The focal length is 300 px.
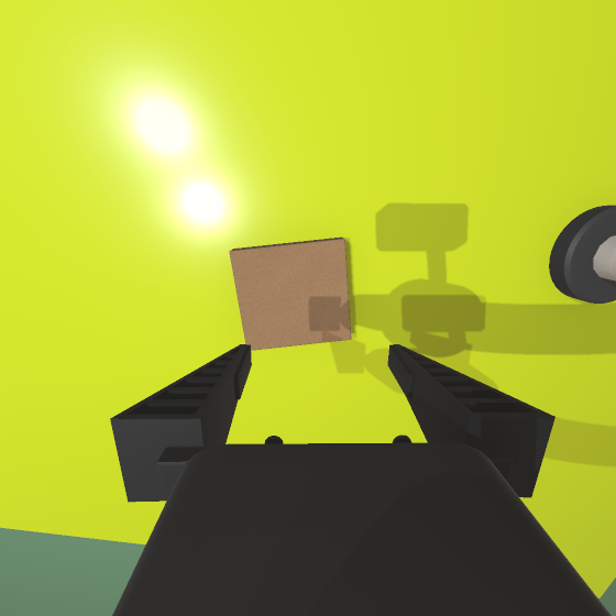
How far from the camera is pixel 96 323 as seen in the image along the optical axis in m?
0.288

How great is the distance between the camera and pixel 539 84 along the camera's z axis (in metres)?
0.244

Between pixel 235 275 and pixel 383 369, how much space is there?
180mm

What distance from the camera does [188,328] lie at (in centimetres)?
29.4

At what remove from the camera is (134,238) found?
0.874 feet

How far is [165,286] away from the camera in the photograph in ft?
0.920

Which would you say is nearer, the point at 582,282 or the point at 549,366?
the point at 582,282

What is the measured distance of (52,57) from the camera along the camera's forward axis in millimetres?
226

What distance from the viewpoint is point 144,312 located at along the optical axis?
28.7 centimetres

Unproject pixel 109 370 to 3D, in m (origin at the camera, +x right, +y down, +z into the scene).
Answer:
(-0.202, 0.063, 0.303)

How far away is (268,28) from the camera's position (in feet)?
0.741

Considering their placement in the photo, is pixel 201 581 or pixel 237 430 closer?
pixel 201 581

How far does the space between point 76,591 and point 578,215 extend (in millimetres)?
2150

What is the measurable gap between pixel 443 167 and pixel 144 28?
259 mm

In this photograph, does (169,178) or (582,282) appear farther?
(582,282)

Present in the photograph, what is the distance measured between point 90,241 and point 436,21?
33.6 cm

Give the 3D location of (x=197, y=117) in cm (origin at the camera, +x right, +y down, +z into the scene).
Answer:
(-9.0, -15.5, 24.1)
